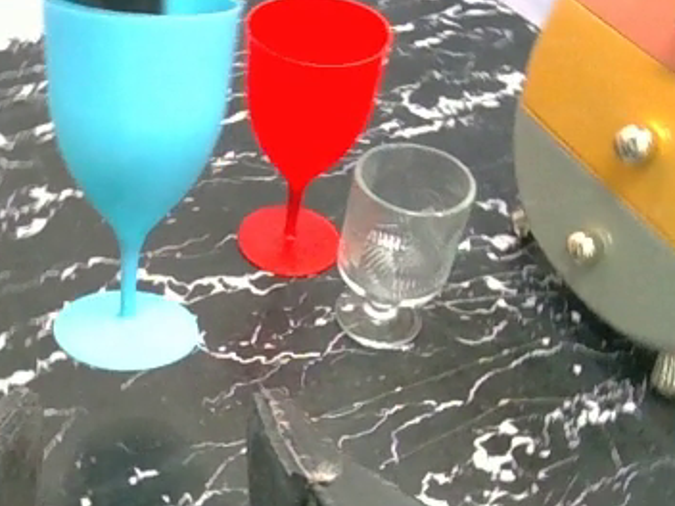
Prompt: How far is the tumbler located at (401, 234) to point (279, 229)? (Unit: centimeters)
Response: About 15.6 centimeters.

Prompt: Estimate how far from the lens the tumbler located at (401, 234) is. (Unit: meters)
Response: About 0.473 meters.

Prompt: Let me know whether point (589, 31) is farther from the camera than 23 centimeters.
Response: Yep.

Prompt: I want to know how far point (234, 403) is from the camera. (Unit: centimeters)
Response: About 48.8 centimeters.

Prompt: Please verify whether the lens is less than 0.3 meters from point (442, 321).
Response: Nope.

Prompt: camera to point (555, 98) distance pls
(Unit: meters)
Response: About 0.561 meters.

